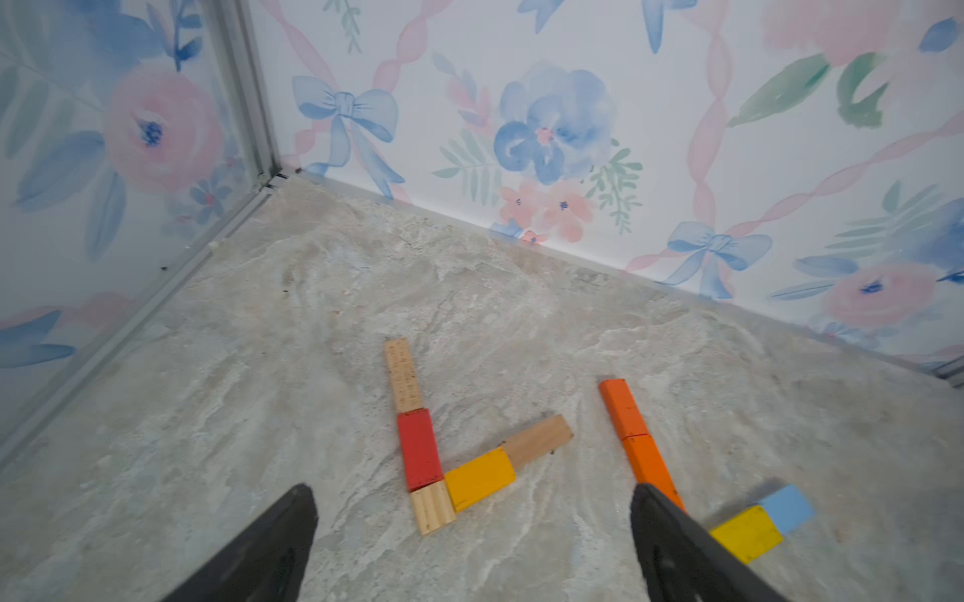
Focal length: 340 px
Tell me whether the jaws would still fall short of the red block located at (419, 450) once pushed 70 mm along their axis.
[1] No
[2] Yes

2

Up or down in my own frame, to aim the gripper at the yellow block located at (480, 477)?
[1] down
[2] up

1

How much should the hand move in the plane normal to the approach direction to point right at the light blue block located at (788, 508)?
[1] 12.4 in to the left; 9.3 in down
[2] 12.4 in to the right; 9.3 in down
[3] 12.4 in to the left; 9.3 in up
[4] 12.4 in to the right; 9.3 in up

2

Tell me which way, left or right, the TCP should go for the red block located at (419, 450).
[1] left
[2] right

1

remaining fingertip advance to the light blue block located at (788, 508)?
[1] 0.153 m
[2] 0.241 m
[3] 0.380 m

1

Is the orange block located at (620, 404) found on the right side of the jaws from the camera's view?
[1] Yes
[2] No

1

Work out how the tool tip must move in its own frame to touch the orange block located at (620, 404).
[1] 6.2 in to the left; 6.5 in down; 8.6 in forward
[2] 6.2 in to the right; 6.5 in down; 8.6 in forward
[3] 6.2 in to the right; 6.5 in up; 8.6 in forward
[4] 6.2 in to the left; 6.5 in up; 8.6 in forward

2

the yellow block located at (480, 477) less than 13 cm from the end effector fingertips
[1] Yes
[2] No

2

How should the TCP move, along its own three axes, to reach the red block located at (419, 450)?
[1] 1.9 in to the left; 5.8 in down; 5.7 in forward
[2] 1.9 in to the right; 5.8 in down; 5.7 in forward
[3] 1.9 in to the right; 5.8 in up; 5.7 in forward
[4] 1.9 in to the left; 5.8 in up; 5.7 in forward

1

